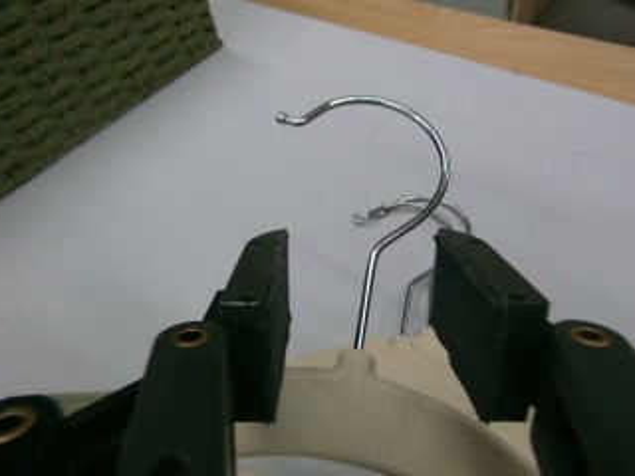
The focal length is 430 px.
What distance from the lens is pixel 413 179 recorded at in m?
0.24

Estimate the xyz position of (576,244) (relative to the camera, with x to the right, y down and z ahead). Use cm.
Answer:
(12.1, 0.3, 19.9)

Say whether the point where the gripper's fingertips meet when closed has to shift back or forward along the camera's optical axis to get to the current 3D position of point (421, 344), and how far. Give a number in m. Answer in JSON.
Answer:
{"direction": "forward", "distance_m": 0.066}

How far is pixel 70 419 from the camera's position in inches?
2.44

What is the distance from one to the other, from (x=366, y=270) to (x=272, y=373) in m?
0.13

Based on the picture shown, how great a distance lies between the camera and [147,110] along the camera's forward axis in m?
0.32

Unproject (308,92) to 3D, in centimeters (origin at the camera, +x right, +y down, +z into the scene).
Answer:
(-0.6, -10.2, 30.3)

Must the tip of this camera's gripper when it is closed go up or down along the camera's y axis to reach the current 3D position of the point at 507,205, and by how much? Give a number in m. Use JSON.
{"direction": "up", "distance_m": 0.023}

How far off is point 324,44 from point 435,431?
12.57 inches

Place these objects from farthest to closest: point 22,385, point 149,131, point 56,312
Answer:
1. point 149,131
2. point 56,312
3. point 22,385

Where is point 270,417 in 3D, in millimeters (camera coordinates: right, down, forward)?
(-8, 32, 77)

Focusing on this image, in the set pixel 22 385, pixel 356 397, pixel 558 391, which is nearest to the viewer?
pixel 558 391

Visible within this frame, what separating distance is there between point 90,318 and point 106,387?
4.1 centimetres

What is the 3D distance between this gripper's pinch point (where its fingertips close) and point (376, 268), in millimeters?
95

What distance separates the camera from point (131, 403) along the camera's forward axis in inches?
2.63

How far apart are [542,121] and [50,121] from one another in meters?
0.31

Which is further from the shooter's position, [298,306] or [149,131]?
[149,131]

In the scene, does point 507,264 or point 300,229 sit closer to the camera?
point 507,264

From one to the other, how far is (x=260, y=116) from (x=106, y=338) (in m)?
0.17

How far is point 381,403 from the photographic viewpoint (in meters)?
0.08

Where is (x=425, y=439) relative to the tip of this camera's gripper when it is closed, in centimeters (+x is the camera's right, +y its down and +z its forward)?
(1.0, 3.1, -3.2)

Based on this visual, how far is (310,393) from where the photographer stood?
0.278 feet

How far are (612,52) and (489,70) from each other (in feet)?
0.35

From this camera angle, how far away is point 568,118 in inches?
9.78

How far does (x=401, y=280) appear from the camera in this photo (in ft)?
0.66

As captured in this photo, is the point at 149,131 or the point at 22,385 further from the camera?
the point at 149,131

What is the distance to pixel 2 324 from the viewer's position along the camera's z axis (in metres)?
0.22
